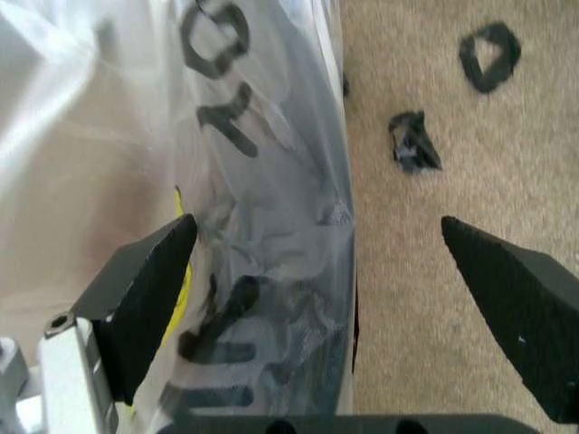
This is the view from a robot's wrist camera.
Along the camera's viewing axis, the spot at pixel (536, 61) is 337 mm out.
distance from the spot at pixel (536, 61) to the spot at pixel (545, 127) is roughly 61 mm
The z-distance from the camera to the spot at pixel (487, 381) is 299 mm.
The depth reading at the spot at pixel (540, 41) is 339 mm.
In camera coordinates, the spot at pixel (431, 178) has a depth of 342 mm.
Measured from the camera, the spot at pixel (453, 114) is 348 mm away.
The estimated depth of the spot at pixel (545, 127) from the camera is 326 mm.
